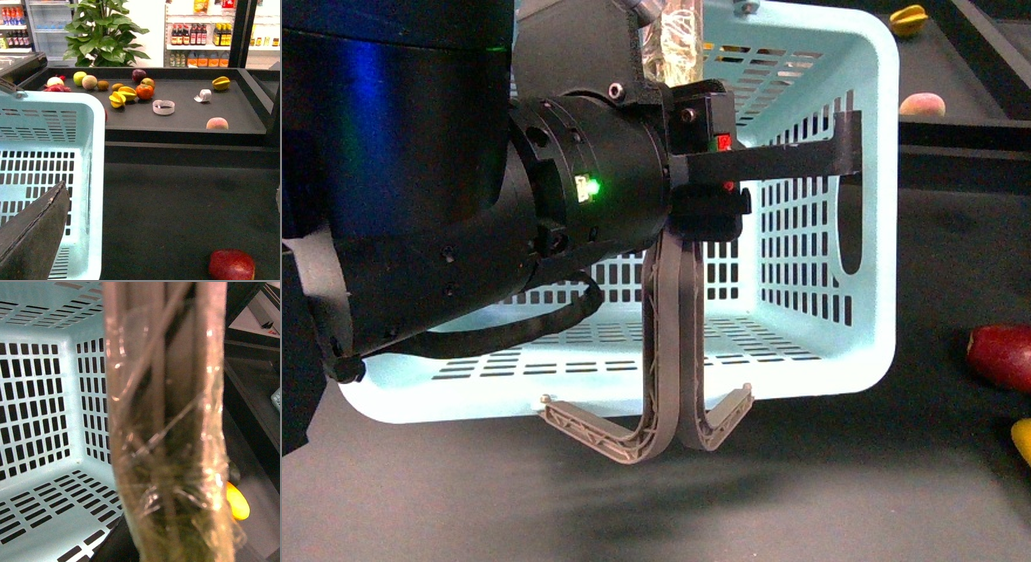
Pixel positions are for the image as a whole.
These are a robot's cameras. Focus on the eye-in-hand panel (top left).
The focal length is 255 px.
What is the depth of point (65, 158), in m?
0.547
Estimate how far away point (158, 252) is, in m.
0.558
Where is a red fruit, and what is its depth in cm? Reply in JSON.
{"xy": [231, 265], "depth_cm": 47.6}
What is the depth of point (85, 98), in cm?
39.6
